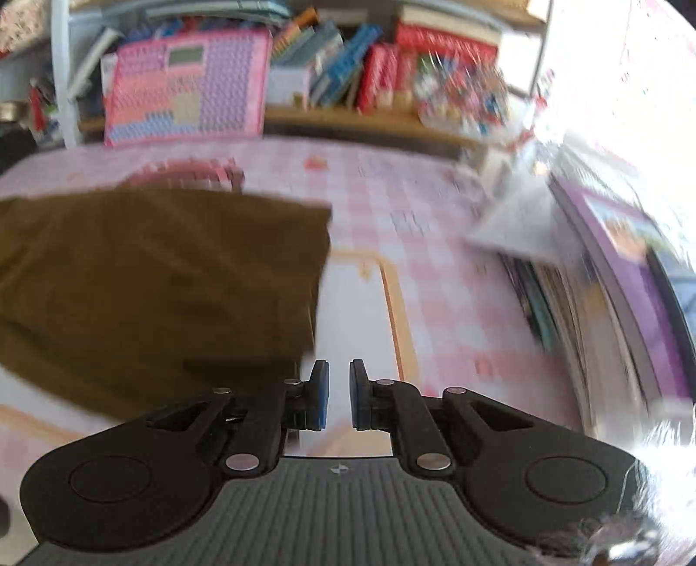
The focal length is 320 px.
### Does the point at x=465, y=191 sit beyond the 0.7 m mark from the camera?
no

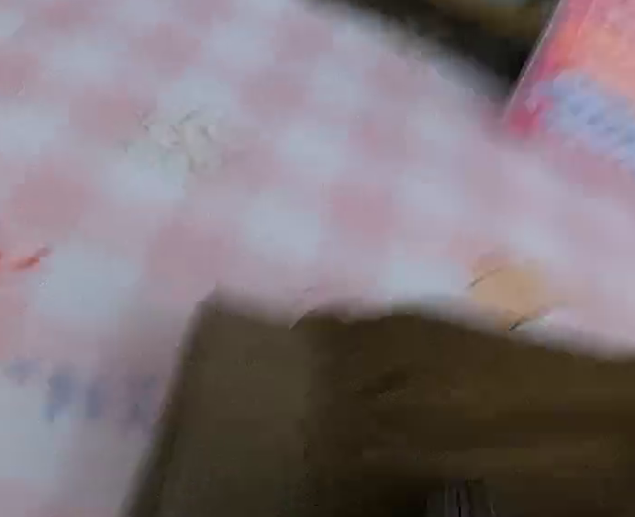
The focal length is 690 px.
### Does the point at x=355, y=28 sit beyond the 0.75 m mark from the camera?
no

